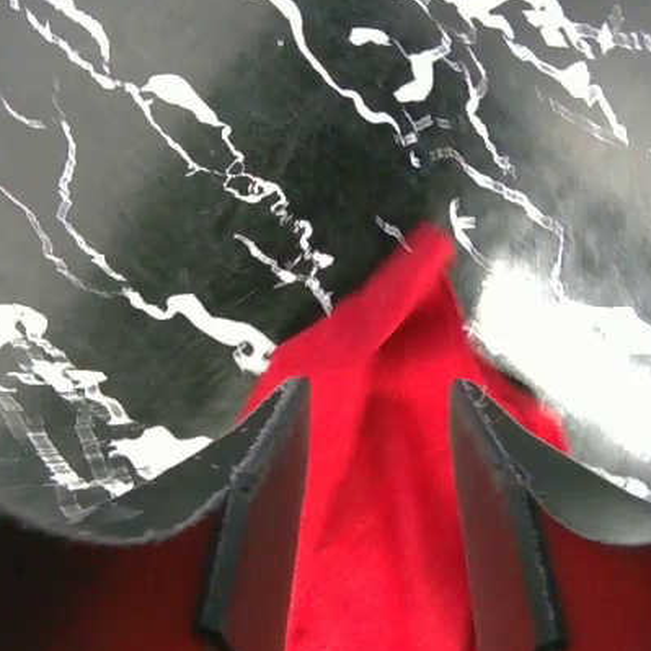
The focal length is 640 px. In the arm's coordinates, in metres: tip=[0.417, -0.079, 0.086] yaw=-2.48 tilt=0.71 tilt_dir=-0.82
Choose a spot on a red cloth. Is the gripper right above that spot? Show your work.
Red cloth: pixel (380, 625)
Going straight down, the gripper lands at: (394, 341)
Offset right in the picture ≈ -0.006 m
Offset up in the picture ≈ -0.108 m
Picture right, in the arm's axes = (cos(yaw), sin(yaw)) = (cos(-2.48), sin(-2.48)) = (-0.789, -0.614)
Picture up, in the arm's axes = (-sin(yaw), cos(yaw)) = (0.614, -0.789)
Move = offset right × picture right + offset up × picture up = -0.006 × (-0.789, -0.614) + (-0.108) × (0.614, -0.789) = (-0.062, 0.089) m
Target = tip + move = (0.417, -0.079) + (-0.062, 0.089) = (0.355, 0.010) m
Distance to move = √((-0.062)² + 0.089²) = 0.108 m
Lined up (within 0.02 m)? 0.108 ≥ 0.02, so no
